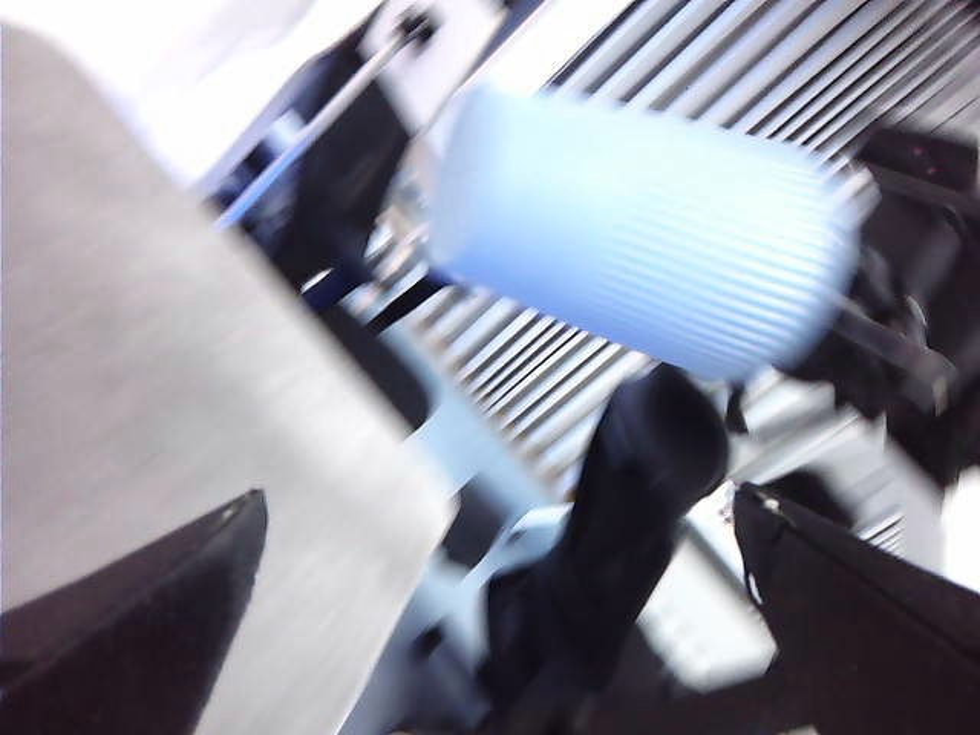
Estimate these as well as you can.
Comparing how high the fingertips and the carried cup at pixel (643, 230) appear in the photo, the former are lower.
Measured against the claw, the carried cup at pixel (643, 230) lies right.
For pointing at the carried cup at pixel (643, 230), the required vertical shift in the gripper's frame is up.
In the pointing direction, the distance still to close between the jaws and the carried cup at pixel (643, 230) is 3.6 inches.
